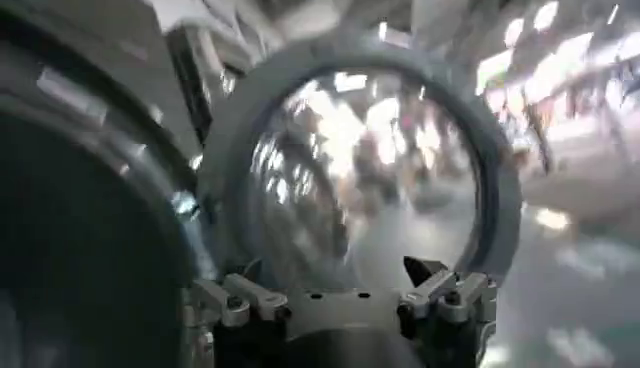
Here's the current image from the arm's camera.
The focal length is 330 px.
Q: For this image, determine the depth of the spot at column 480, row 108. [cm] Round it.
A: About 54 cm
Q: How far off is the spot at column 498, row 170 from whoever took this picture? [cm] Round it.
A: About 54 cm
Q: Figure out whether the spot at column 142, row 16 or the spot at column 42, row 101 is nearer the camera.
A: The spot at column 42, row 101
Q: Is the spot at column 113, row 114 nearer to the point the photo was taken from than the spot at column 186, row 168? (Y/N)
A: Y
